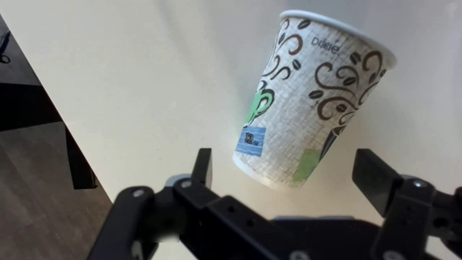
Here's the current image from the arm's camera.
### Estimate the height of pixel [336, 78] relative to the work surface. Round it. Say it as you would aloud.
eight centimetres

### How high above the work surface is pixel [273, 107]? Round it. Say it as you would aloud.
six centimetres

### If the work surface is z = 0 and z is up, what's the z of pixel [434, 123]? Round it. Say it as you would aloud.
zero centimetres

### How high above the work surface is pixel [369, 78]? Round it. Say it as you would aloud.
seven centimetres

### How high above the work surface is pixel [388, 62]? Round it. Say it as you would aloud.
seven centimetres

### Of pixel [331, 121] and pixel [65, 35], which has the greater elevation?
pixel [331, 121]

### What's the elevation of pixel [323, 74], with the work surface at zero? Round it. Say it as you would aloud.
seven centimetres

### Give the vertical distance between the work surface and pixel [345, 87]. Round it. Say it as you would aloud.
eight centimetres

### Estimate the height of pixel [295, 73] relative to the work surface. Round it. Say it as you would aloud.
seven centimetres

